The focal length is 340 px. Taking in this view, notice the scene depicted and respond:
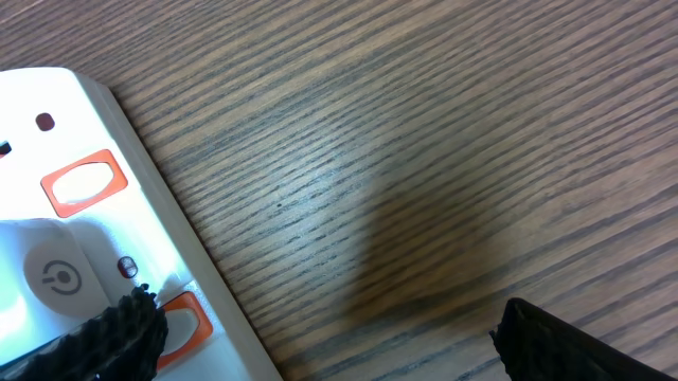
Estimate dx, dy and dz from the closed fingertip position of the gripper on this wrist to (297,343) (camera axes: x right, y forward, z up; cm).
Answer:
(-1.3, 2.6, -2.0)

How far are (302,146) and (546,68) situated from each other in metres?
0.090

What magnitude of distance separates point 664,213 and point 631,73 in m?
0.049

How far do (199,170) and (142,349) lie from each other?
0.210ft

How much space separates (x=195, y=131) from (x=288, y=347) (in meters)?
0.086

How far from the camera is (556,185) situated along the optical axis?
0.117 meters

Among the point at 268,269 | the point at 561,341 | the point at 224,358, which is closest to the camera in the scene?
the point at 561,341

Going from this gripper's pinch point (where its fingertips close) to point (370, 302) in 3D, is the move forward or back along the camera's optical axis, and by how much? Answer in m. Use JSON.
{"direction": "forward", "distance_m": 0.025}

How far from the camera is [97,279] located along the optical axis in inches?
3.65

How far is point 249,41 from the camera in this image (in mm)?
129

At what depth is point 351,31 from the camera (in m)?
0.126

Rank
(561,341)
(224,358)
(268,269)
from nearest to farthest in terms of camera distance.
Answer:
(561,341) < (224,358) < (268,269)

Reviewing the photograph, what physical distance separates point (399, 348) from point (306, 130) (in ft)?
0.273

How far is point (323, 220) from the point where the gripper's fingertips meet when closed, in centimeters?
3.7

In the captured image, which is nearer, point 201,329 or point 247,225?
point 201,329

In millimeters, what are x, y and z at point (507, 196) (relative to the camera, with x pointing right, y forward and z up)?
(59, 118, -2)

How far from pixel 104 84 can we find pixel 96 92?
15 mm

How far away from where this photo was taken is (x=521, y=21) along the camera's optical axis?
12.1cm

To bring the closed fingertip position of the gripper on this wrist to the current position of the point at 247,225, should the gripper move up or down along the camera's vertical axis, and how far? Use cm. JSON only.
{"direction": "up", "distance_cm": 2.1}

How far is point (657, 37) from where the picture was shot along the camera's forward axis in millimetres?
118

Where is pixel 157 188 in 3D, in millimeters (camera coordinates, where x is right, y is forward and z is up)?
(-62, 120, 0)

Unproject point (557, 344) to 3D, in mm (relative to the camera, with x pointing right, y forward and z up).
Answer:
(47, 72, -33)

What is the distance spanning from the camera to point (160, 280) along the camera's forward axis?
0.105 metres

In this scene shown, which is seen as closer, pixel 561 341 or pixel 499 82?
pixel 561 341

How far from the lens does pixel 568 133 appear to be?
0.118 meters

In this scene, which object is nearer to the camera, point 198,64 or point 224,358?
point 224,358

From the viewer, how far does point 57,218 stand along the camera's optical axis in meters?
0.104
